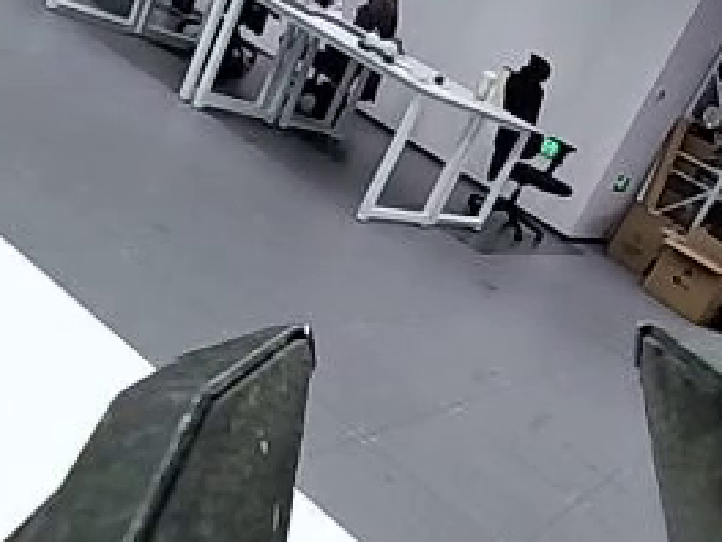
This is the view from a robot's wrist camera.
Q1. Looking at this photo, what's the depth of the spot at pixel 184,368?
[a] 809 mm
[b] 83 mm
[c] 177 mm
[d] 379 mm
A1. [b] 83 mm

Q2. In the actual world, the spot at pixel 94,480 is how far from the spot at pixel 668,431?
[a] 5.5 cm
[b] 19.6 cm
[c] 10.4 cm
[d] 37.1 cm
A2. [a] 5.5 cm

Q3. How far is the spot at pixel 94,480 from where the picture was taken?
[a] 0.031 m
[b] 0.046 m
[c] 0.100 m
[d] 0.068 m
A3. [d] 0.068 m

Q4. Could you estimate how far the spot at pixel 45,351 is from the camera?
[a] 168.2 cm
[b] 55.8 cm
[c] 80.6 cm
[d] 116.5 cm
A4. [b] 55.8 cm

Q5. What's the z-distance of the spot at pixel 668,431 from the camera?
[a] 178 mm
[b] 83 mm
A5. [b] 83 mm

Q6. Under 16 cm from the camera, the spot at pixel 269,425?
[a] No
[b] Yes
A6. [b] Yes

